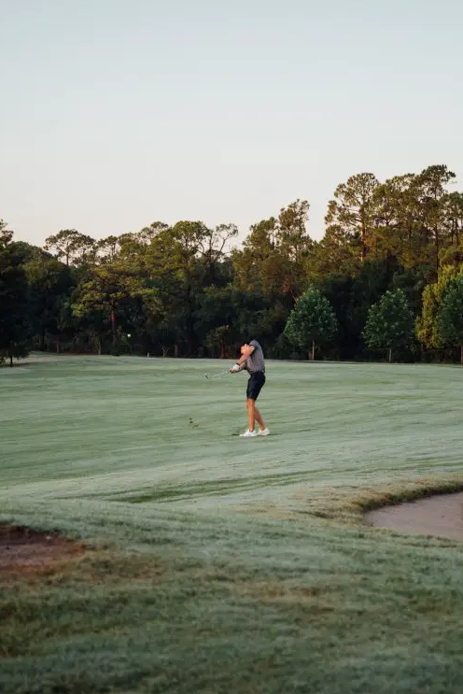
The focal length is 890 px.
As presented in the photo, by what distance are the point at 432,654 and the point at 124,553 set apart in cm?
247

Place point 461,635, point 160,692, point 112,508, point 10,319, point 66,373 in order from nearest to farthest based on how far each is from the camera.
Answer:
point 160,692, point 461,635, point 112,508, point 66,373, point 10,319

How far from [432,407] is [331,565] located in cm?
2074

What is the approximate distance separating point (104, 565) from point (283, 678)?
2.04m

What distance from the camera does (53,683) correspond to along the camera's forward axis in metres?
4.13

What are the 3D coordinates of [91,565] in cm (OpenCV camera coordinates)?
(-92, 144, 588)

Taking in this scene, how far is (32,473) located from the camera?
13913 mm

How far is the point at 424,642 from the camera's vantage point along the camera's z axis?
468 cm

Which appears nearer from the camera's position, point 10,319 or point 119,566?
point 119,566

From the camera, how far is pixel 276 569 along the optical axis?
6.00 metres

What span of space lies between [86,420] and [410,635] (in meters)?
19.2

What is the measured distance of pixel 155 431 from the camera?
20733 mm

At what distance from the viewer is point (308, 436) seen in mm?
18823

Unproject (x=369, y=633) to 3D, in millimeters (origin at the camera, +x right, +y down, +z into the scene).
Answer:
(741, 1543, 4779)

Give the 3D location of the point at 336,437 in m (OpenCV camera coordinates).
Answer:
(2.19, 1.89, 18.56)

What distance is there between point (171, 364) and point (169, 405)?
40675mm

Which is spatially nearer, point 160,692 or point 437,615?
point 160,692

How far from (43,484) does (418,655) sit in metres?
8.79

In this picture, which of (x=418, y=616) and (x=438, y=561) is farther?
(x=438, y=561)

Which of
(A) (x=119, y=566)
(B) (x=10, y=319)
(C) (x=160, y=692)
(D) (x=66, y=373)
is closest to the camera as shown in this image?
(C) (x=160, y=692)

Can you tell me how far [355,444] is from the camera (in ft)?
55.7

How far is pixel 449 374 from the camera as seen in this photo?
53.2 metres

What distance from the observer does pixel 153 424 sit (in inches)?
880
